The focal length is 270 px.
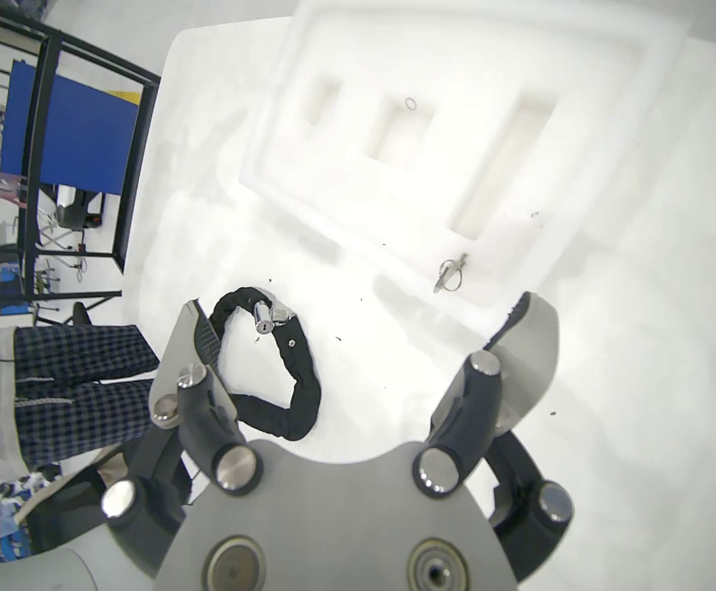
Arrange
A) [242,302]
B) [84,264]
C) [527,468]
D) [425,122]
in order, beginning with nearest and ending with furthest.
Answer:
[527,468], [425,122], [242,302], [84,264]

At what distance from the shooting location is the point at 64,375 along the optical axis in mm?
652

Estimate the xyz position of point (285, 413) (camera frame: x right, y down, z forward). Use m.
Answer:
(-0.080, 0.155, 0.318)

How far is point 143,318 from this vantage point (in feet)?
1.818

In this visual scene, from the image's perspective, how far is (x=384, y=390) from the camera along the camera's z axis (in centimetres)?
25.8

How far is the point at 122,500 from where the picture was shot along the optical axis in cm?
6.1

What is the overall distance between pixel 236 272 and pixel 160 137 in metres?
0.357

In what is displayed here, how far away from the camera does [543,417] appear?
0.187 m

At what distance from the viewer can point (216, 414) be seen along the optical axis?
2.97 inches

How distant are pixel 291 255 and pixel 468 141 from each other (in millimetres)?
216

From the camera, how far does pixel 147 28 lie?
178.8 cm

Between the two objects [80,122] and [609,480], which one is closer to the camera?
[609,480]

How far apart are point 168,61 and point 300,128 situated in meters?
0.462

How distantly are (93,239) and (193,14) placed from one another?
7.561 feet

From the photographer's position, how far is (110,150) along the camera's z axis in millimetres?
1455

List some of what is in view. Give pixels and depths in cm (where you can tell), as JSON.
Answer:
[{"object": "white foam tray", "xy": [609, 112], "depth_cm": 13.7}, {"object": "small silver key", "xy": [451, 271], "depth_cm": 18.6}, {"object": "thin ring", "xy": [410, 104]}, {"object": "silver cylinder", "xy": [263, 318], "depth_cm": 29.3}]

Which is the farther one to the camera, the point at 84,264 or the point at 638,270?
the point at 84,264

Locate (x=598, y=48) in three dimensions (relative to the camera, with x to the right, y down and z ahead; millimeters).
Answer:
(144, -137, 136)
